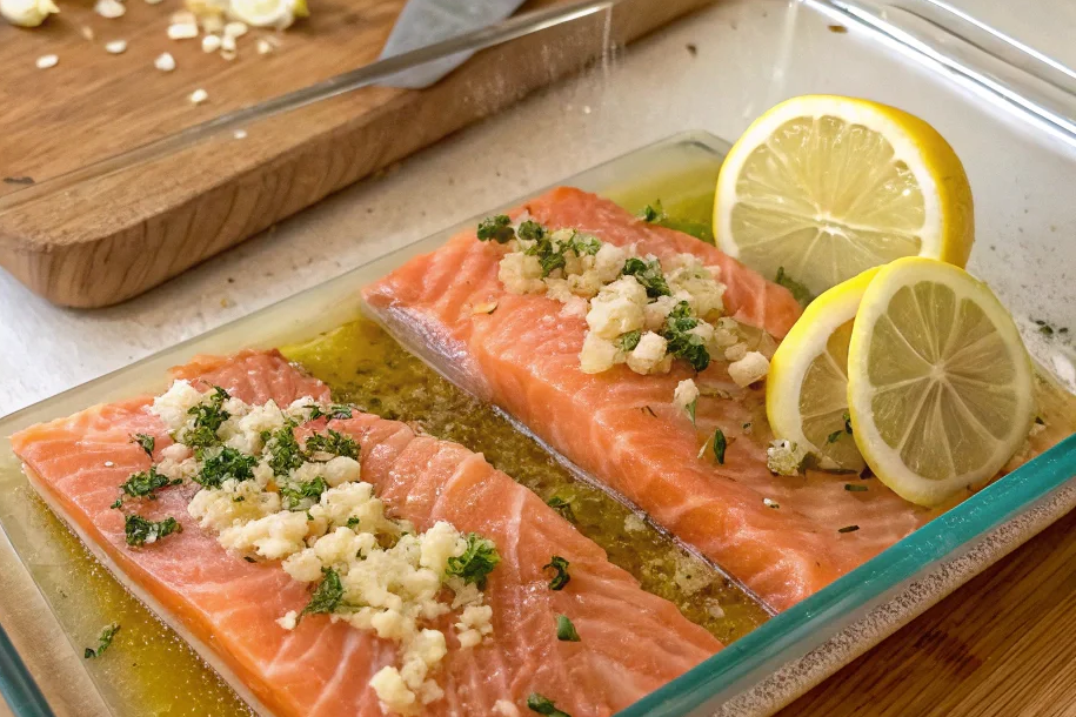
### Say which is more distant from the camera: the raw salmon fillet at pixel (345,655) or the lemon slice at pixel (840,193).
lemon slice

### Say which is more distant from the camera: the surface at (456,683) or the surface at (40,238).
surface at (40,238)

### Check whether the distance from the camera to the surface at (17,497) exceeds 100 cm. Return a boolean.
False

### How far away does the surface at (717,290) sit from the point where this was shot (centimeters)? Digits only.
49.9

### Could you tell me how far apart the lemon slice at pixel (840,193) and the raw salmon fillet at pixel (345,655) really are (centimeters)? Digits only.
18.3

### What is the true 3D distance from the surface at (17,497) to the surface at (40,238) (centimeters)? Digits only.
7.1

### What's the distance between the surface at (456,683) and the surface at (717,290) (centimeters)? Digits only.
13.3

